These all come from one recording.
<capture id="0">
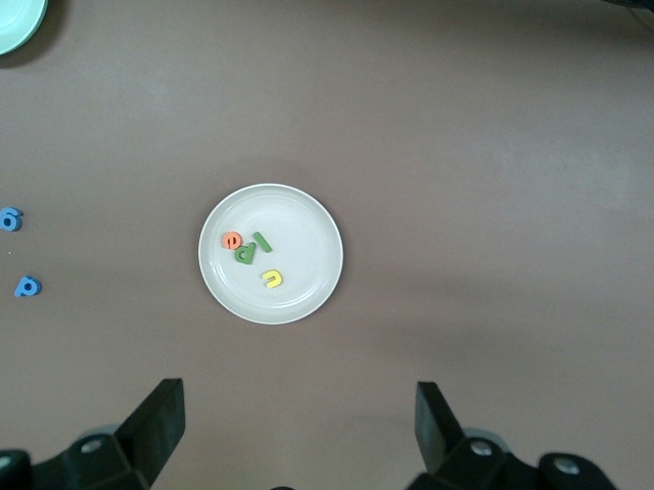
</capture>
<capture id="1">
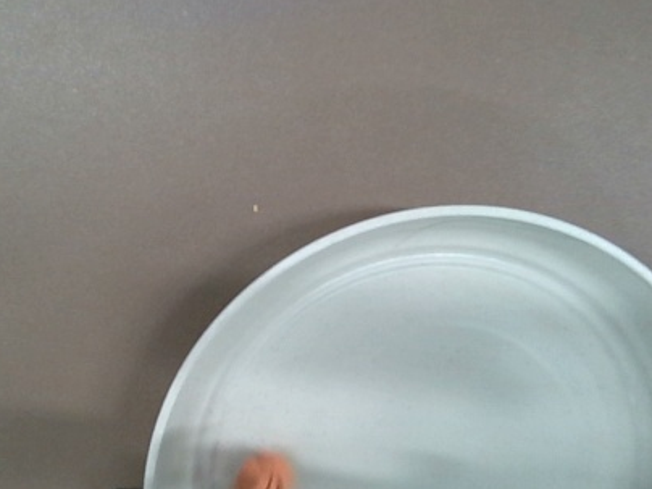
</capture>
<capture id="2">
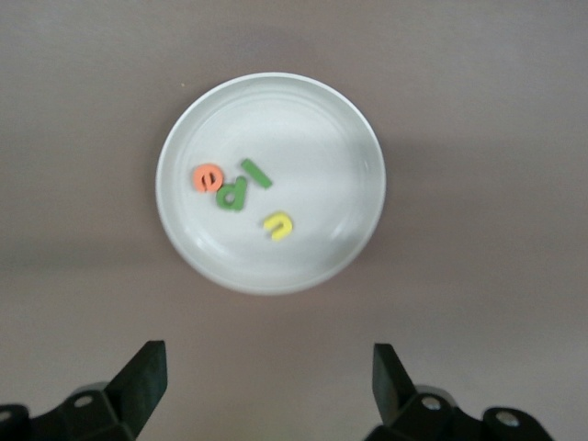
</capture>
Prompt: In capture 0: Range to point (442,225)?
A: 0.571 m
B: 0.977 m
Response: A

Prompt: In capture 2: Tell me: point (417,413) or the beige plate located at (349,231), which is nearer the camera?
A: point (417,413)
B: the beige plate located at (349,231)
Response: A

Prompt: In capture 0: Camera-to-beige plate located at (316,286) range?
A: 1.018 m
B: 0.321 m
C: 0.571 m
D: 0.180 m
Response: C

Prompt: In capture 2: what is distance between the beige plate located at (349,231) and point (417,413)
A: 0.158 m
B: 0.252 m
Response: B

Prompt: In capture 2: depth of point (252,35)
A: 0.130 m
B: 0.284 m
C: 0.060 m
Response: B

